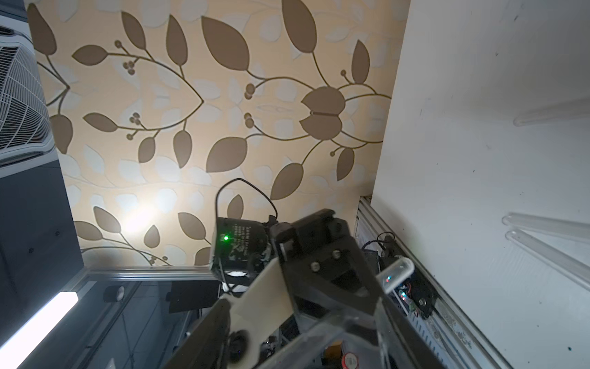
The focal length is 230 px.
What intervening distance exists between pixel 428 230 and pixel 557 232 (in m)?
0.216

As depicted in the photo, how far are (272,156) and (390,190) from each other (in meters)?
0.358

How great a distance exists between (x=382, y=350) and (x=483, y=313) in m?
0.393

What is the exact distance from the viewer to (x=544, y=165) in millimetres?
280

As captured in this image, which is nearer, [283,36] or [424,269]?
[424,269]

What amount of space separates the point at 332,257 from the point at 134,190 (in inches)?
29.03

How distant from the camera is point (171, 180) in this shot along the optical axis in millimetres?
723

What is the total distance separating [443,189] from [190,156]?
2.158 feet

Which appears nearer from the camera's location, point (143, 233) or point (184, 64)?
point (184, 64)

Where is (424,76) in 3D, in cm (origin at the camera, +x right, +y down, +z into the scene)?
(27.9, -21.8, 49.6)

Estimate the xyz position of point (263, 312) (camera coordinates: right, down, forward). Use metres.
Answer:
(-0.027, 0.100, 0.198)

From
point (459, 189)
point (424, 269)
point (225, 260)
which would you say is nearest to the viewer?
point (225, 260)

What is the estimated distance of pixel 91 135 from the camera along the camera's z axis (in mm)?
654

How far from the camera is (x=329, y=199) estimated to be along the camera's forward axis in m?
0.811

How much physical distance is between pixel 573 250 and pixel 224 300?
0.373 m

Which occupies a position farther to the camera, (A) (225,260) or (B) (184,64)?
(B) (184,64)

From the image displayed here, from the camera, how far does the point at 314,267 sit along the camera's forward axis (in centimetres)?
19.8

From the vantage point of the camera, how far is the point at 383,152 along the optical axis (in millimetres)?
659

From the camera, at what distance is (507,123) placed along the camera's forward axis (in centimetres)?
32.4

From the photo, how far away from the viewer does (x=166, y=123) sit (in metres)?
0.661

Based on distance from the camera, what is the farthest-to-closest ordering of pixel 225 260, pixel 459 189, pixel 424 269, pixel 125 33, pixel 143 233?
pixel 143 233
pixel 125 33
pixel 424 269
pixel 459 189
pixel 225 260

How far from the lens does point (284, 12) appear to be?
0.602 m

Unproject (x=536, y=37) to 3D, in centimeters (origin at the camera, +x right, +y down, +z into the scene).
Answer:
(30.8, -17.5, 28.9)
